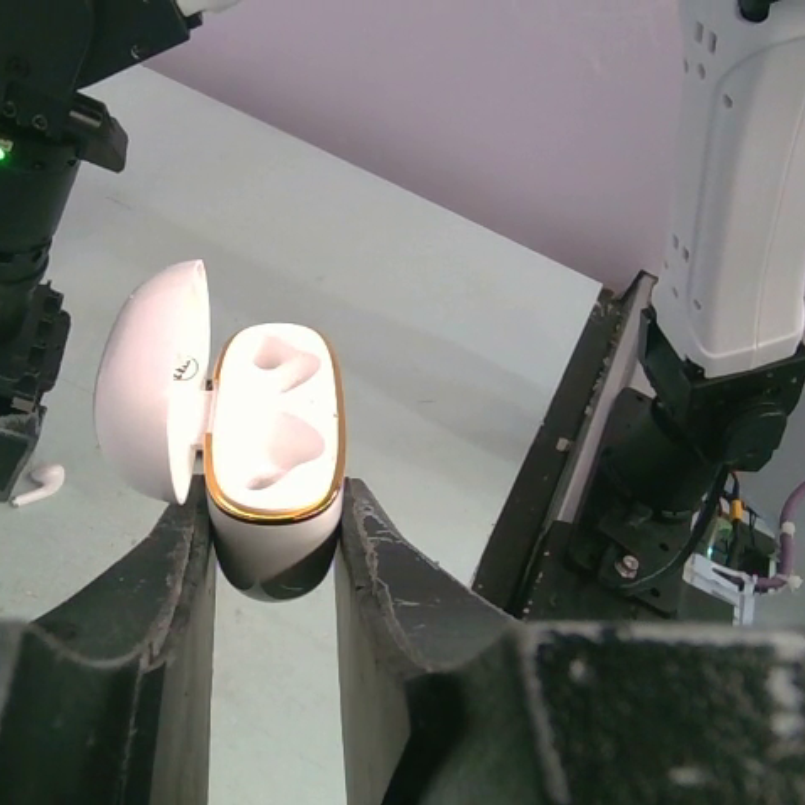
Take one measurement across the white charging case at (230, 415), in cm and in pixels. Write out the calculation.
Actual size ~ 4.9 cm
Opposite edges: (121, 311), (339, 519)
Size in pixels = sqrt((339 - 121)**2 + (519 - 311)**2) = 301 px
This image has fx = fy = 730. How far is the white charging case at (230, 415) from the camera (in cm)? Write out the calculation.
Distance from the camera = focal length * actual size / size in pixels = 730 * 4.9 / 301 = 11.9 cm
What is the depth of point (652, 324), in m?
0.420
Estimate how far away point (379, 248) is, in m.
0.656
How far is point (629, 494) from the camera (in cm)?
47.4
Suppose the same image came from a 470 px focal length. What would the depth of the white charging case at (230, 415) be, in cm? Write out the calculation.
Distance from the camera = focal length * actual size / size in pixels = 470 * 4.9 / 301 = 7.7 cm
